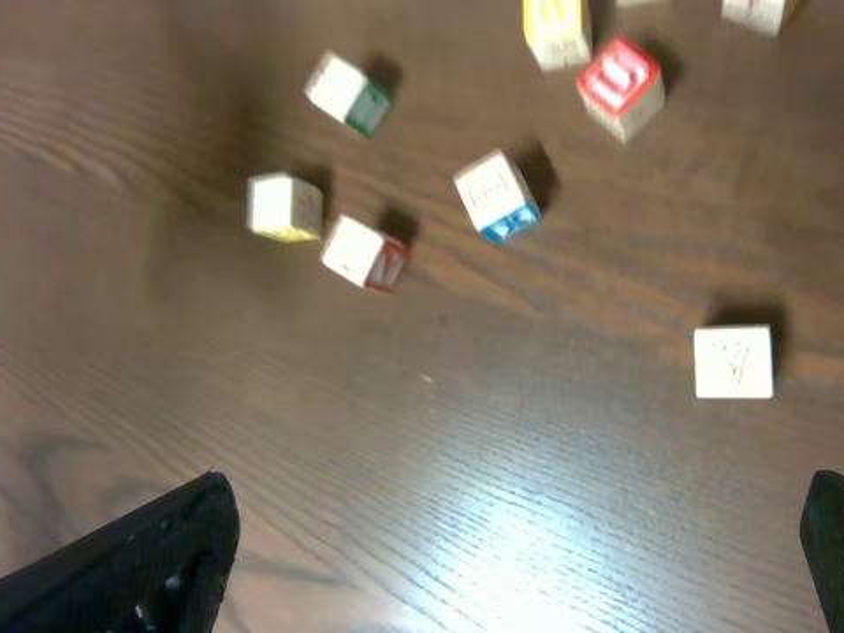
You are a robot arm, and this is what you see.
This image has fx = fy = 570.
> Ignore everything else; how wide is the green-faced cube @ [341, 90] (cm)?
2.9
> Any idea how wide the pale drawing block @ [732, 345] is (cm)?
3.1
